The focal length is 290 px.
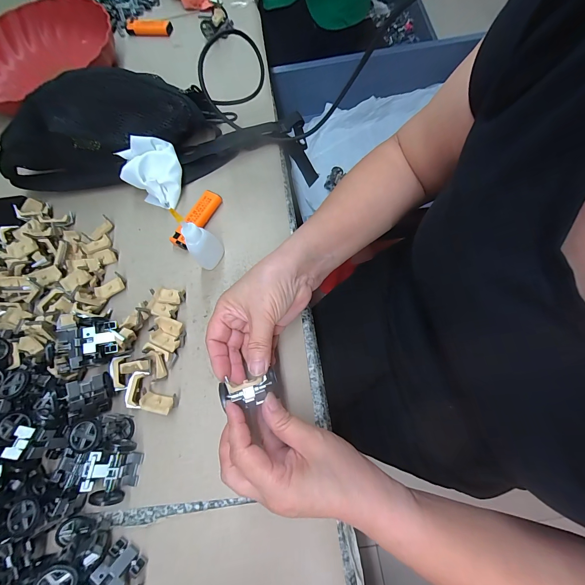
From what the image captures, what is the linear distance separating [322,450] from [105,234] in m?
0.356

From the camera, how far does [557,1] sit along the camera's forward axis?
14.4cm

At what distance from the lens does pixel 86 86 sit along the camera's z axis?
1.112ft

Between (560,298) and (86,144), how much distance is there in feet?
1.552

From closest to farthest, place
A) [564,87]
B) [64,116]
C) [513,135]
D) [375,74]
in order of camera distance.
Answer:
[564,87] → [513,135] → [64,116] → [375,74]

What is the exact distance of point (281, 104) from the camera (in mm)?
734

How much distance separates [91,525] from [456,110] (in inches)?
18.69

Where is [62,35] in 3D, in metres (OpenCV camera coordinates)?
(-0.425, -0.474, 0.537)

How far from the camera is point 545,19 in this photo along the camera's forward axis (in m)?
0.149

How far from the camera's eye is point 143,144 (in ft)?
1.179

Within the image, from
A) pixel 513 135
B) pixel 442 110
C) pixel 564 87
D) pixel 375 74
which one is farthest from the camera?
pixel 375 74

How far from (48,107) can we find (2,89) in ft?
1.007

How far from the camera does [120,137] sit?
35.6 centimetres

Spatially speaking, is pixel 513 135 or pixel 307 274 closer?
pixel 513 135

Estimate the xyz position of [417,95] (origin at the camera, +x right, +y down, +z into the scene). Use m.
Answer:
(0.303, -0.479, 0.709)

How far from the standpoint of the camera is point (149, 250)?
0.364m

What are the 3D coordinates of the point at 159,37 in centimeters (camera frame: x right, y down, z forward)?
(-23.1, -44.5, 50.8)

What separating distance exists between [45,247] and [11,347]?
0.122 m

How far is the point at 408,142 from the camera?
0.305m

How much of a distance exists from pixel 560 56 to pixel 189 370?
0.354 metres

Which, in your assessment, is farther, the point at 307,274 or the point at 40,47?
the point at 40,47

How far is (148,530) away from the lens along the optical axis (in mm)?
260
